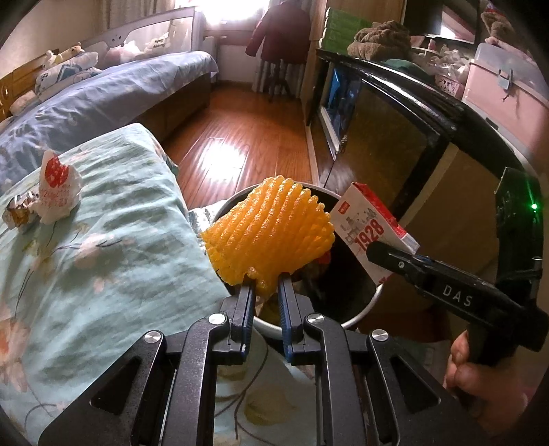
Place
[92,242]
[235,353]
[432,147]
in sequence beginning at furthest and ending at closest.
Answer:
[432,147]
[92,242]
[235,353]

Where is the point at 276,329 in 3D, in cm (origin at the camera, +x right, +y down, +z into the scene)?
(1.0, 8.5, 15.9)

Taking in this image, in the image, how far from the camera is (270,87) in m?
1.963

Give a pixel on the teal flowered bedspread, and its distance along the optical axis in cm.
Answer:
[103, 260], 13.8 cm

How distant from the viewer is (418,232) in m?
0.286

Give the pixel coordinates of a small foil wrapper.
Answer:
(18, 214)

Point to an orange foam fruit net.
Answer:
(271,235)

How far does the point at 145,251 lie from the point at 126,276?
2.7 centimetres

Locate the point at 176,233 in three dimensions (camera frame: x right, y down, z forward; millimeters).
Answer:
(-73, 6, 167)

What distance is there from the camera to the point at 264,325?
0.523ft

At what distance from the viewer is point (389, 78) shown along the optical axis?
0.924 feet

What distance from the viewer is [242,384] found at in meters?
0.102

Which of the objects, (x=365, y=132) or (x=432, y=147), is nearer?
(x=432, y=147)

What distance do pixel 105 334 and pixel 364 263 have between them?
0.217 metres

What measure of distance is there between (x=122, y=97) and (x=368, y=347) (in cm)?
92.5

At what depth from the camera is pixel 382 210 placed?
162 millimetres

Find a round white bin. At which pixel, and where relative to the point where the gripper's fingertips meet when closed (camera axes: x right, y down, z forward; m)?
[363,310], offset (0.095, 0.046, 0.044)

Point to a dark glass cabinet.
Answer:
[394,144]

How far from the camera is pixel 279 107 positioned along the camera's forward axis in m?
1.746

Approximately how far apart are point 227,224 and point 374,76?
0.488m

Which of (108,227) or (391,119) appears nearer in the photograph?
(108,227)

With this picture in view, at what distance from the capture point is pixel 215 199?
88.8cm
